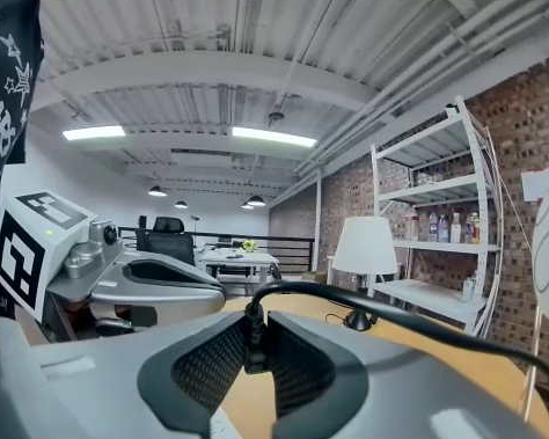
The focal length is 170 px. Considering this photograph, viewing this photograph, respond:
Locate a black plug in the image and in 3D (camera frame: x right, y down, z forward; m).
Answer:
(253, 344), at (-0.011, 0.069, 0.082)

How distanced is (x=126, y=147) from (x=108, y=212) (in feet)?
5.95

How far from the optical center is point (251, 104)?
2164 millimetres

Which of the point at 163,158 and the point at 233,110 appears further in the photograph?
the point at 163,158

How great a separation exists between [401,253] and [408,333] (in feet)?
5.34

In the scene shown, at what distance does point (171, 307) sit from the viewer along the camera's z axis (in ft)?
0.34

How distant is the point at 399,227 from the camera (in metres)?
1.75

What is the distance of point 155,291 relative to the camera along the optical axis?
4.09 inches

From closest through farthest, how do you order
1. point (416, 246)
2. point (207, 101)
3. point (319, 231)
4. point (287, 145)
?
point (416, 246), point (207, 101), point (287, 145), point (319, 231)

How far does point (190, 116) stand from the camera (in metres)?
2.32

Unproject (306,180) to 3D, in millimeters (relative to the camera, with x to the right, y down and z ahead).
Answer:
(748, -923, 4020)

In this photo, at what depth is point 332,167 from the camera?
3.15m

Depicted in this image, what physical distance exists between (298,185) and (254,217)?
154.3 centimetres

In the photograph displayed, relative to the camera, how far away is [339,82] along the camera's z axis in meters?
1.55

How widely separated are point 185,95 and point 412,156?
8.800 feet

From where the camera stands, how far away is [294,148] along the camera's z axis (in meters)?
3.08

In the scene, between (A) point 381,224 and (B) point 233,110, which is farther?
(B) point 233,110

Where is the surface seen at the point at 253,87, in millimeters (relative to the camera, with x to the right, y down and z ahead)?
(-239, -1613, 1836)
